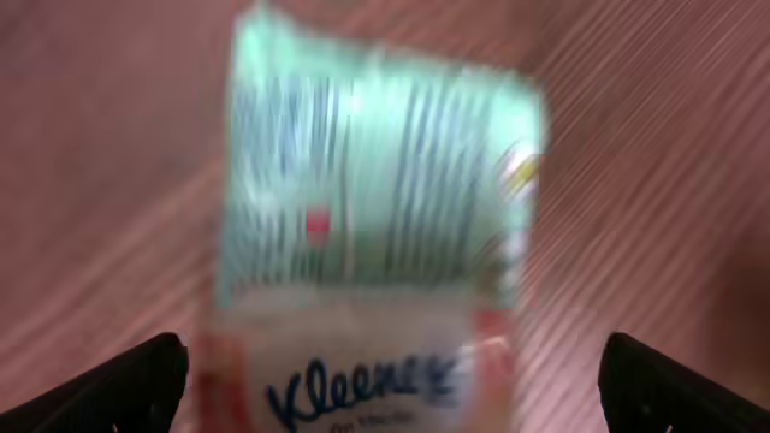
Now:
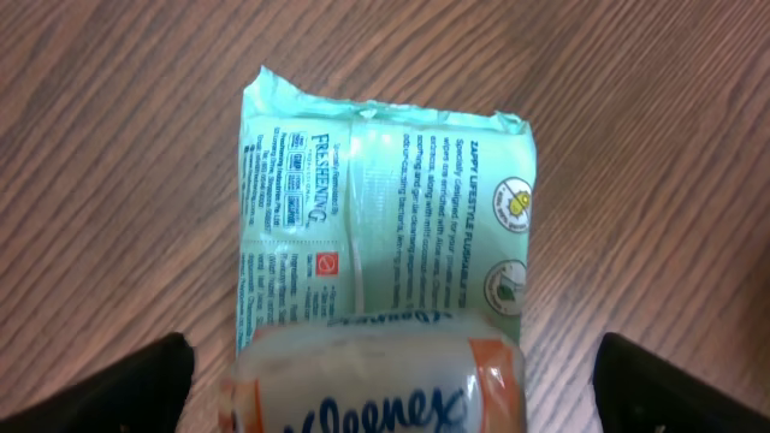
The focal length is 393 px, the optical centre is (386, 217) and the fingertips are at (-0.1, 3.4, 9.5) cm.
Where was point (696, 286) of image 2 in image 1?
[670, 281]
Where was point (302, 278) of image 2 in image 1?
[291, 238]
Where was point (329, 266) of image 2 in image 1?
[319, 227]
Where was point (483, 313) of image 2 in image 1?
[477, 285]
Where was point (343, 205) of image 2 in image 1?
[339, 163]
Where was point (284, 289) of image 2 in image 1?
[271, 247]
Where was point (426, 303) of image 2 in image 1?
[420, 269]
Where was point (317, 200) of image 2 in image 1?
[312, 156]
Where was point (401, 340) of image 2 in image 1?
[397, 303]
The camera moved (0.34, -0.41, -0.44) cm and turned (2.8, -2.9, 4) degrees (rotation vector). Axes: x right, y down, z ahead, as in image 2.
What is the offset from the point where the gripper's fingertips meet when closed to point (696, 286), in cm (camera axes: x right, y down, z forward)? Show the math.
Same point in image 1: (670, 281)
Lens distortion: small, but the parallax is too slight for a reliable depth
Depth: about 20.8 cm
Right of the camera: about 16.6 cm
Down from the camera: about 3.7 cm
From the fingertips = (right, down, depth) - fingertips = (16.6, 3.7, 20.8) - (-0.1, 3.4, 9.5) = (16.7, 0.3, 11.3) cm
Between the fingers? no
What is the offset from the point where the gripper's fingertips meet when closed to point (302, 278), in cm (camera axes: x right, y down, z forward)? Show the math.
Same point in image 1: (291, 238)
Lens distortion: small
With the camera's turn undone = (291, 238) rotated by (-2.8, 2.9, -4) degrees = (314, 263)
Shift in y = 263 - 278 = -15 px
Pixels from centre = 263 - 217 = 46 px
Depth = (focal length * move down - pixels from centre * move ahead) / shift = (393 * (-0.41) - 46 * (-0.44)) / (-15) = (-161.13 - (-20.24)) / (-15) = -140.89 / (-15) = 9.4 cm
Right of the camera = (x - centre x) * depth / focal length = (302 - 386) * 9.4 / 393 = -2.0 cm
Down from the camera = (y - centre y) * depth / focal length = (278 - 217) * 9.4 / 393 = 1.5 cm
From the fingertips = (right, down, depth) - fingertips = (-2.0, 1.5, 9.4) - (-0.1, 3.4, 9.5) = (-1.9, -1.9, -0.1) cm
Between the fingers? maybe
